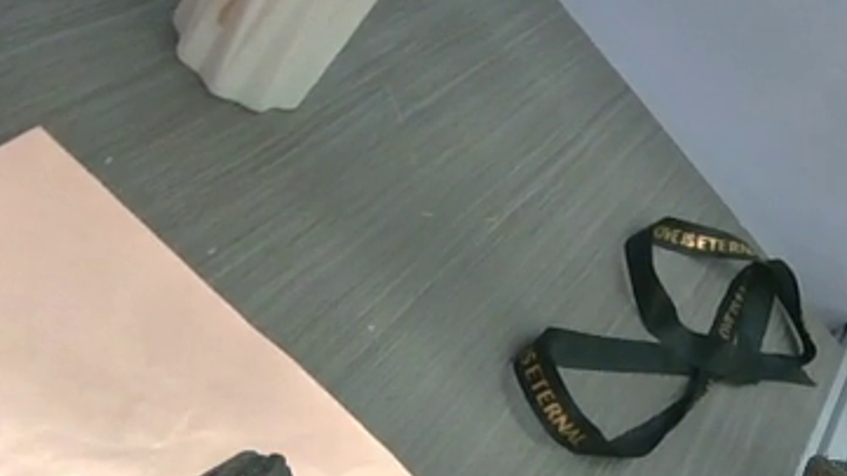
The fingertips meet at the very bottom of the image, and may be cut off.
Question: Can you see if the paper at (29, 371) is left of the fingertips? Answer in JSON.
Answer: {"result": true}

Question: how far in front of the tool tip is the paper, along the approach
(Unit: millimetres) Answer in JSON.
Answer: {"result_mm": 162}

